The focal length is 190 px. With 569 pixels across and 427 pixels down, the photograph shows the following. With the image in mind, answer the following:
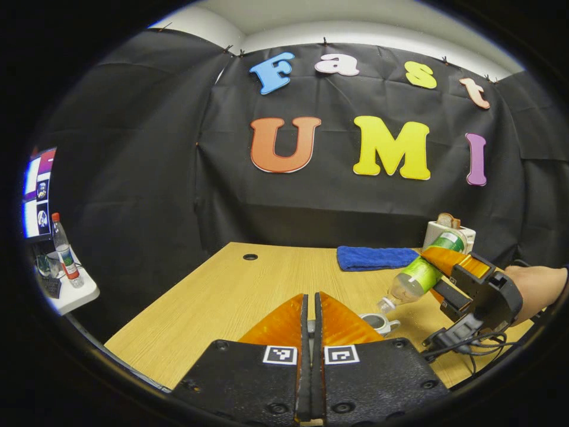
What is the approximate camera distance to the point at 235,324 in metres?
0.296

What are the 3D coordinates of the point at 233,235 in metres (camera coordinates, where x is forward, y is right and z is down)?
(0.849, -0.236, 0.114)

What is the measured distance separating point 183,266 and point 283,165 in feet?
2.230

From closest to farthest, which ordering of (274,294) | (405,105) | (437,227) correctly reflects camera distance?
1. (274,294)
2. (437,227)
3. (405,105)

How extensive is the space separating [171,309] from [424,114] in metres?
1.176

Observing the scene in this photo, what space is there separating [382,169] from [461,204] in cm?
43.0

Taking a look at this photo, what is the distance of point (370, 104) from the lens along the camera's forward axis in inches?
25.24

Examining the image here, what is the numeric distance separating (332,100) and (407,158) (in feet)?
1.449

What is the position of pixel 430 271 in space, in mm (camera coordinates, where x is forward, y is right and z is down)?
(193, 198, 92)

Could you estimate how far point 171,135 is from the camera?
2.132ft

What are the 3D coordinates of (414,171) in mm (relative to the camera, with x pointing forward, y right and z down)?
(622, 521, -200)

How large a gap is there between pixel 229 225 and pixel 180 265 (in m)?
0.321

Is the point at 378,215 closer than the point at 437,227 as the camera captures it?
No

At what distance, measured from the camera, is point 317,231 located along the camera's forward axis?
75.0 cm

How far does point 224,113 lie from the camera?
782 mm

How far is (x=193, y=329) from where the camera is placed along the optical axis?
262 mm

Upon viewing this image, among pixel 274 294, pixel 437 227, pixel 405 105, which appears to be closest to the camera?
pixel 274 294

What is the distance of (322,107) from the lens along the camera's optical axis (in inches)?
28.00

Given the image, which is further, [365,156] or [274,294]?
[365,156]

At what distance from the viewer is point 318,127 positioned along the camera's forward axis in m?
0.724

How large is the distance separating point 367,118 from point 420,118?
10.18 inches

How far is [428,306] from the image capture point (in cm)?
29.6
